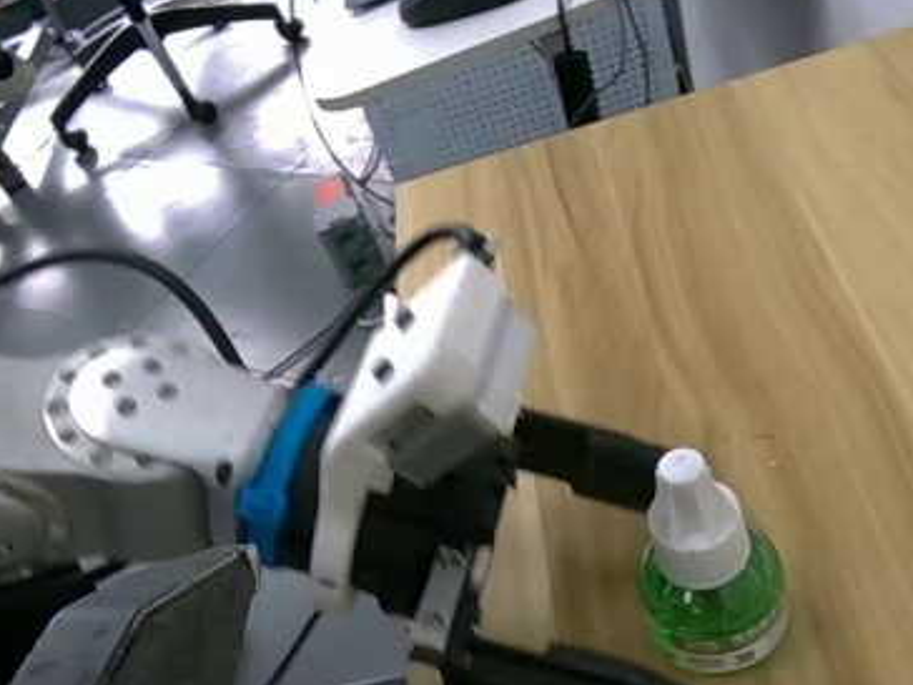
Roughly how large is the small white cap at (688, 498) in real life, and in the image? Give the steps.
Actual size ≈ 4.1 cm
Opposite edges: (675, 449), (712, 585)
Size in pixels = sqrt((712 - 675)^2 + (585 - 449)^2) = 141 px
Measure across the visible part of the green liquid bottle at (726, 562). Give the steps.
Actual size ≈ 4.2 cm
Opposite edges: (643, 562), (778, 562)
Size in pixels = 778 - 643 = 135 px
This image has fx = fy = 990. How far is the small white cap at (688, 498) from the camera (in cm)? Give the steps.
Depth = focal length * actual size / size in pixels = 990 * 4.1 / 141 = 28.8 cm
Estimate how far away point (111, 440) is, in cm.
27.4
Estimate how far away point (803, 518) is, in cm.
34.3
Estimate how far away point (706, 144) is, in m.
0.51
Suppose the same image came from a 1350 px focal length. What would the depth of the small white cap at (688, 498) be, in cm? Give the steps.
Depth = focal length * actual size / size in pixels = 1350 * 4.1 / 141 = 39.3 cm
